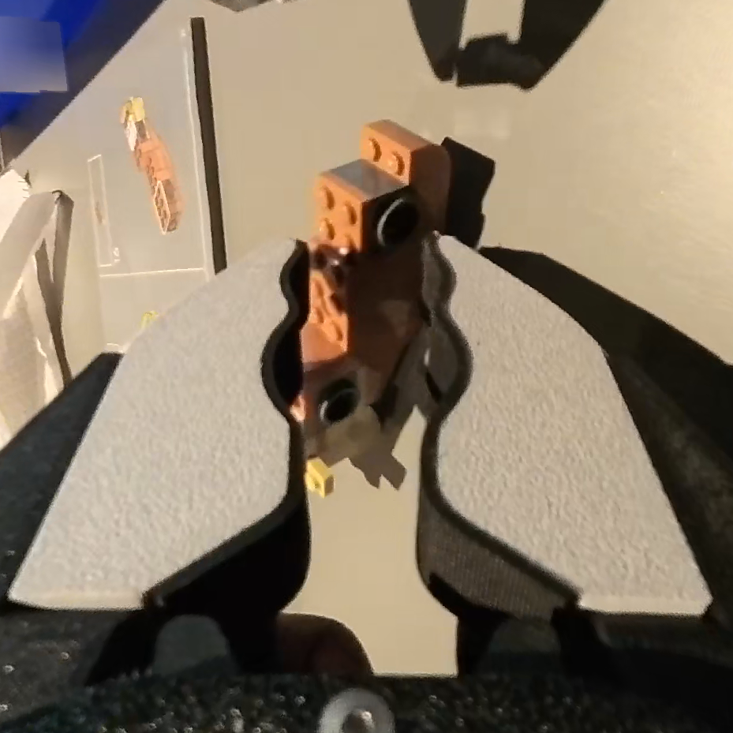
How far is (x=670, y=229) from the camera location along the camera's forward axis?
4.58 inches

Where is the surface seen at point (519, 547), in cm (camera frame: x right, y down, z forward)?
(1.6, 1.8, 6.9)

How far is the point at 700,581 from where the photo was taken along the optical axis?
67mm

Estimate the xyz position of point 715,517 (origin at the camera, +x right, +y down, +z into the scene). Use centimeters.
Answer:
(3.9, 1.6, 7.3)

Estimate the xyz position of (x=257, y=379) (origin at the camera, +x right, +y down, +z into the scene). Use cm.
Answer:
(-1.5, 0.1, 8.9)

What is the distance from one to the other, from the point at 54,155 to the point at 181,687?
15.30 inches

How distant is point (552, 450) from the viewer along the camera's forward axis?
80 mm

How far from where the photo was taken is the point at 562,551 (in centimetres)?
6.9

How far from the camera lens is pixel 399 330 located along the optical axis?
160 mm

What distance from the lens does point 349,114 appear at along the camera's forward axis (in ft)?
0.57

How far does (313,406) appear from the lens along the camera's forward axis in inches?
6.25

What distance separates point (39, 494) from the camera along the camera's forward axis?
0.244 feet

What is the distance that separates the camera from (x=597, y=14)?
11.8 centimetres
